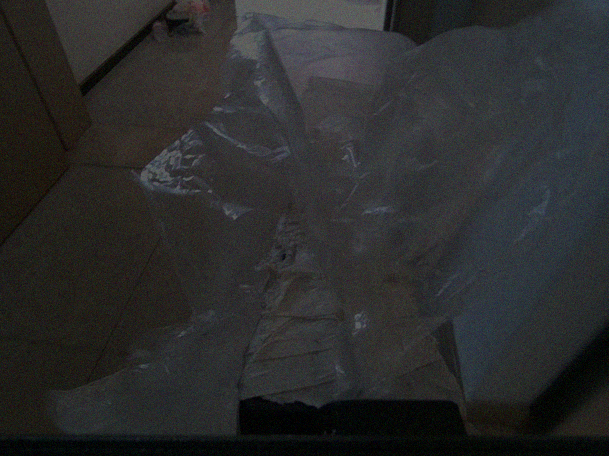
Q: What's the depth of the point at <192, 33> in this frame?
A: 211 cm.
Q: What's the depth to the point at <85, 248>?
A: 102 cm.
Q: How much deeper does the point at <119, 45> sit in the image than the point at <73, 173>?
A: 62 cm.
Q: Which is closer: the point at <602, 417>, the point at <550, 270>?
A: The point at <550, 270>.
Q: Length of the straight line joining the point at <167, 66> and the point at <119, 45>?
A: 27 cm.
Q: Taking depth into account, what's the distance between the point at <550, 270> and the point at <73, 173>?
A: 127 cm.
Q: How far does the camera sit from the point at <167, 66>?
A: 181 cm.
